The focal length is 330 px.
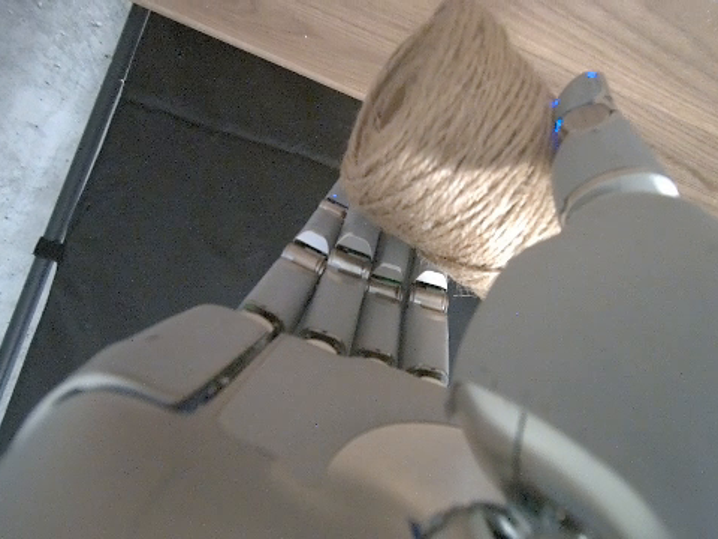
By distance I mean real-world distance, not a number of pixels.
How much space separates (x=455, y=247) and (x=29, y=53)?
643 millimetres

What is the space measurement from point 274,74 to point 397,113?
46.6 centimetres

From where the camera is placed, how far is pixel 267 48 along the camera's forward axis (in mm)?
458

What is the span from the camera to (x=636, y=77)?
26.3 centimetres

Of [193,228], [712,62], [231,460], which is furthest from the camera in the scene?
[193,228]

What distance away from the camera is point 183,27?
20.54 inches

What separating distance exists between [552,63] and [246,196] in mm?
393

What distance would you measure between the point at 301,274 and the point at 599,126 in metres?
0.095

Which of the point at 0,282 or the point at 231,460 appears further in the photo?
the point at 0,282

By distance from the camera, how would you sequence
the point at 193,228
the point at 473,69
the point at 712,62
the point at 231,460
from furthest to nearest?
the point at 193,228 > the point at 712,62 > the point at 473,69 > the point at 231,460

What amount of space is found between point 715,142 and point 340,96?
42.8cm

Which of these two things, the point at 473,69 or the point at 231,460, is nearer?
the point at 231,460

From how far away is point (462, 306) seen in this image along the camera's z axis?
16.64 inches

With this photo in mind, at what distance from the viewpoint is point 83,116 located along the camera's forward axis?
543 mm

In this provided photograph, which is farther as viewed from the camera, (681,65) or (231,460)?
(681,65)

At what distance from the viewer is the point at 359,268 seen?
0.120 metres

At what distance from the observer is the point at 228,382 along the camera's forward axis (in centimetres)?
6.6

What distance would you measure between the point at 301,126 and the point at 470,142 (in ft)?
1.424

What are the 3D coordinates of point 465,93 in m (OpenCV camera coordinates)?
(0.031, -0.047, 0.095)

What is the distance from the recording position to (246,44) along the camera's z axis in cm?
46.8

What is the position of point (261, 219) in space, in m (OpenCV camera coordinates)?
(-0.132, -0.063, 0.479)

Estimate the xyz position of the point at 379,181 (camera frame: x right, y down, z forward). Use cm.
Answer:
(0.7, -2.6, 10.8)

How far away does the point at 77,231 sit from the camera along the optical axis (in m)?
0.510
